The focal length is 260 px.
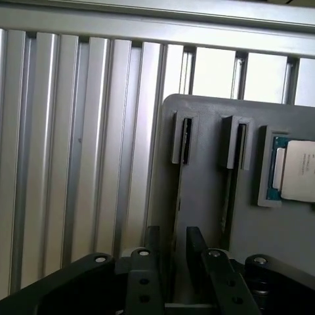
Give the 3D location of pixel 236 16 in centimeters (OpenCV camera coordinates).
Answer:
(5.9, -10.6, 19.5)

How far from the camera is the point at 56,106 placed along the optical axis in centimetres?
19.8

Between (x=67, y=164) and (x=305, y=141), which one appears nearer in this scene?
(x=305, y=141)

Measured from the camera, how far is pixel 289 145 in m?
0.180

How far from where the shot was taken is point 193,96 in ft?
0.627

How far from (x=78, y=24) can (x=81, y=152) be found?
97 mm

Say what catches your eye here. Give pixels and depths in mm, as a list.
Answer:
- desk [42, 171]: 199 mm
- processor chip [309, 171]: 180 mm
- gray holder [205, 223]: 195 mm

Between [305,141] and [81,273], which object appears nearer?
[81,273]

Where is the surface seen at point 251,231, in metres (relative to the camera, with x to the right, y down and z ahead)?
(0.071, 0.056, 0.195)

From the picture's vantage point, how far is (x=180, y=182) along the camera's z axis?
0.607 ft

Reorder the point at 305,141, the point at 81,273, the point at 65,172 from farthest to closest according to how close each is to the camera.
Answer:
1. the point at 65,172
2. the point at 305,141
3. the point at 81,273

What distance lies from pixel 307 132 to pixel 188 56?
0.106 meters

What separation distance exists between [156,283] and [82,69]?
169 millimetres

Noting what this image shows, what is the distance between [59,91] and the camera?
19.8 cm

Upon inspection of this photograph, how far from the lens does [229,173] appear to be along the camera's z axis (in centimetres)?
18.5

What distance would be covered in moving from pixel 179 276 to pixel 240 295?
0.128 meters

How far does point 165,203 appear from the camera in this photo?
197 mm

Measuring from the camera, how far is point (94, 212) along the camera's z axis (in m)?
0.202
